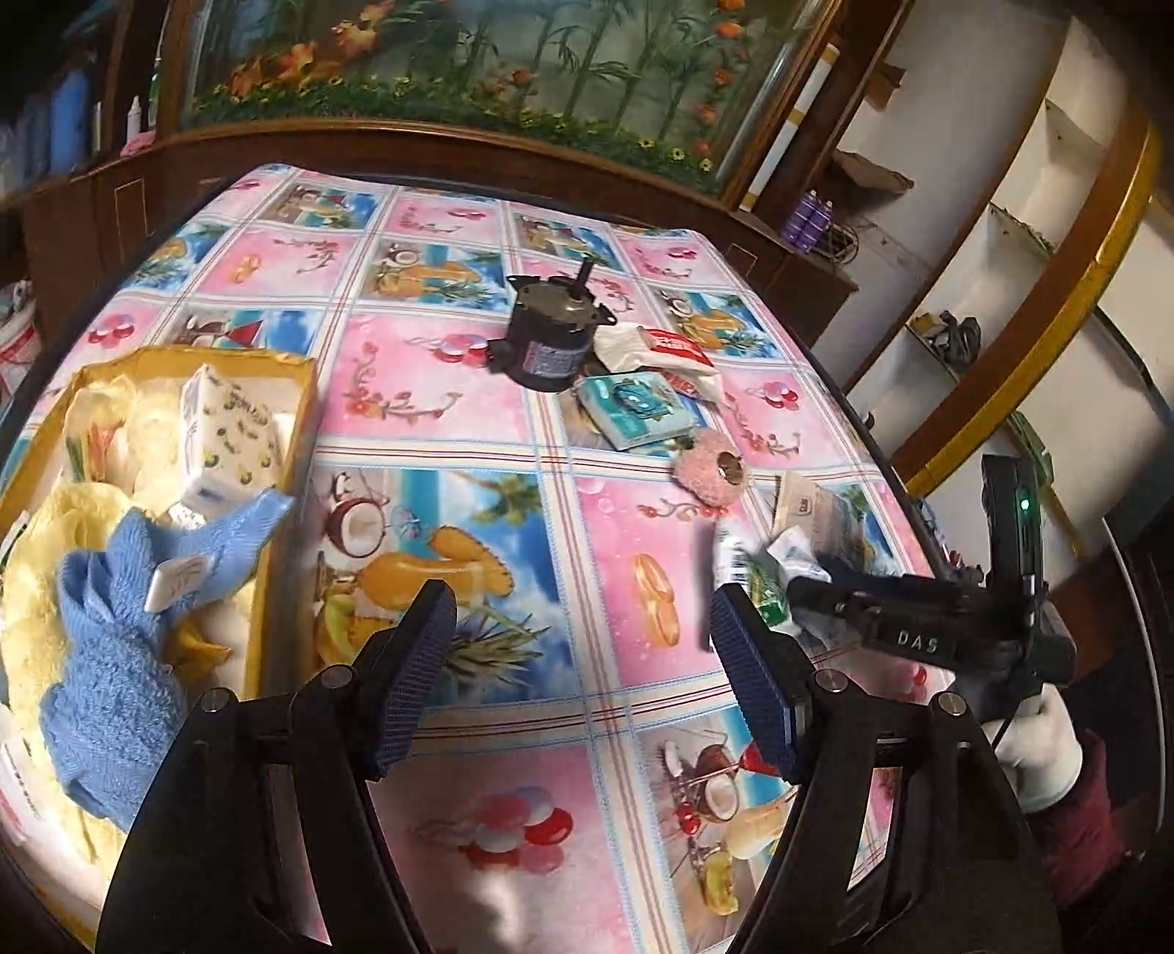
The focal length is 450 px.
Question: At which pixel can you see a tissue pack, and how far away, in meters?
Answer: 635,401, 0.298 meters

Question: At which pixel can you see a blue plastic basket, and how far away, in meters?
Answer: not in the image

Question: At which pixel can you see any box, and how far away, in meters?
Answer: 290,470, 0.155 meters

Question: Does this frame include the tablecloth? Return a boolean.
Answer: true

